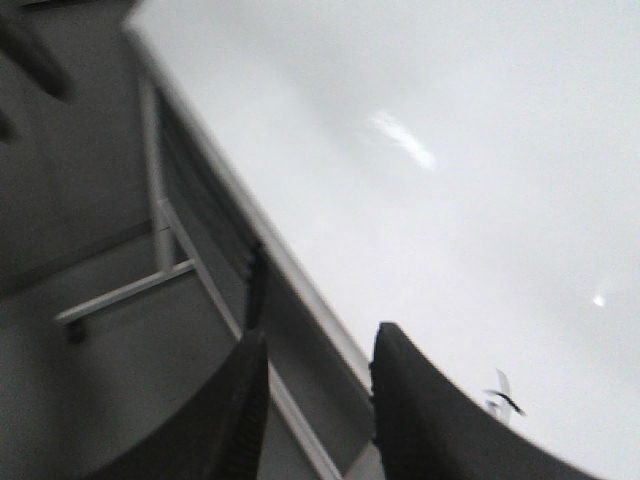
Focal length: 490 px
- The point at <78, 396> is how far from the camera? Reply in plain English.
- The camera is separated from the point at <78, 396> by 130.7 cm.
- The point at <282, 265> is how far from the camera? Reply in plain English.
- The camera is separated from the point at <282, 265> by 55.3 cm.
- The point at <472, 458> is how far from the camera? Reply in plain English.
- The camera is separated from the point at <472, 458> by 6.5 cm.
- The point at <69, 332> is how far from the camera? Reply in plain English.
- The camera is separated from the point at <69, 332> by 139.0 cm.
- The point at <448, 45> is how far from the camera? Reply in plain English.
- The camera is separated from the point at <448, 45> by 47.0 cm.
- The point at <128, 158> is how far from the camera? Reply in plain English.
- The camera is separated from the point at <128, 158> by 126.9 cm.
